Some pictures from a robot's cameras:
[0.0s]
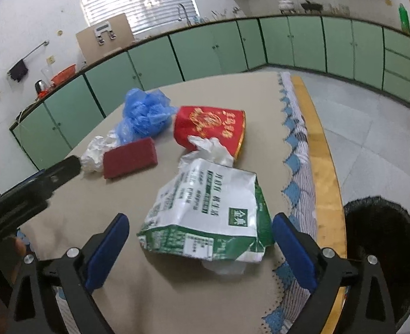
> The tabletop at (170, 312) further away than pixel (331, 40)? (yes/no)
no
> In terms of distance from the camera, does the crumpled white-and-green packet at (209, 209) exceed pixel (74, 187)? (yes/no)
no
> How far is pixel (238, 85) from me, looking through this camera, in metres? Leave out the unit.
0.373
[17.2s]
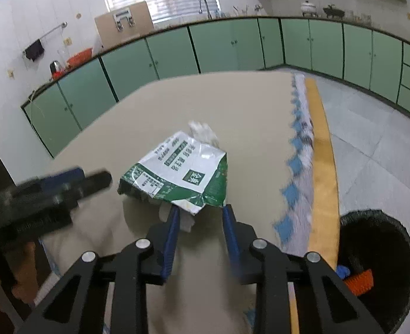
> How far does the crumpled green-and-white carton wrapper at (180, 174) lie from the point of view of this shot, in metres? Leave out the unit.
0.141
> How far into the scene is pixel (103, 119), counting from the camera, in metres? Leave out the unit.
0.446
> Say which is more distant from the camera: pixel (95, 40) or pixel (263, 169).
pixel (95, 40)
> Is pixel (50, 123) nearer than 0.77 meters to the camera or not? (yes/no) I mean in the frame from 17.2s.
no
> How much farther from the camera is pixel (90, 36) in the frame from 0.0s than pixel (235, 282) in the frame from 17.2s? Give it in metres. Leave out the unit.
1.000
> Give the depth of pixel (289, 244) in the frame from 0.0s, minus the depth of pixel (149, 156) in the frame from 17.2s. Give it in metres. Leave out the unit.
-0.060
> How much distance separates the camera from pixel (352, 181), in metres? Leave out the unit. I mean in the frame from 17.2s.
0.657
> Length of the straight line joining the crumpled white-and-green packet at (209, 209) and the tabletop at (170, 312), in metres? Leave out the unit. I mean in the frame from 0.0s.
0.085
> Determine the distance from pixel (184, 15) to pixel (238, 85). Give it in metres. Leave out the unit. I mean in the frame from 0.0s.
2.147
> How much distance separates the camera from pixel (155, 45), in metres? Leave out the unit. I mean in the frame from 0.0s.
1.352
